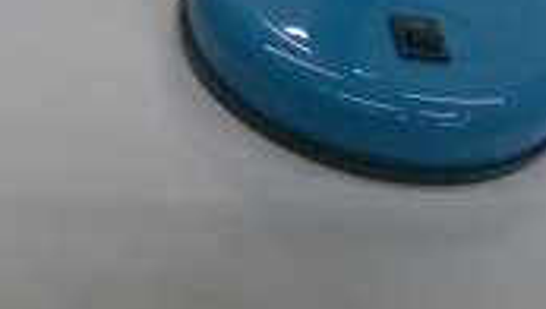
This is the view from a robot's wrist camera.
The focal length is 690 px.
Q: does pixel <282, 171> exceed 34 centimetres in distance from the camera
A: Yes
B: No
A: B
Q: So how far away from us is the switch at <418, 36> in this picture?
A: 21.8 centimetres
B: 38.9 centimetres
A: A
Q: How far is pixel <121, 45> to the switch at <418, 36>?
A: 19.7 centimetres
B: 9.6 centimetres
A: B
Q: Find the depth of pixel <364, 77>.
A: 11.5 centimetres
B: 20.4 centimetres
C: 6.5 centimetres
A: B
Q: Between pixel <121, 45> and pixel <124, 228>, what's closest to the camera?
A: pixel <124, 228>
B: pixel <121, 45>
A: A
